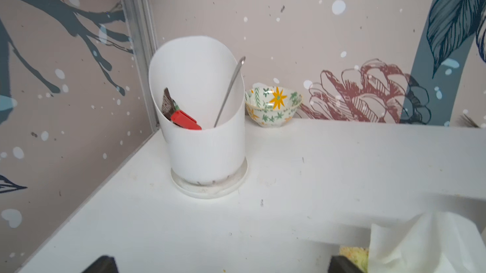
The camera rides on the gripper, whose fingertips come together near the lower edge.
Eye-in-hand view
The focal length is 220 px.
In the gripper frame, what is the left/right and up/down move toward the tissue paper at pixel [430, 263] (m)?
It's 0.140 m to the right and 0.050 m down.
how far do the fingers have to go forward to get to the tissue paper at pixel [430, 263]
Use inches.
Approx. 1.4 in.
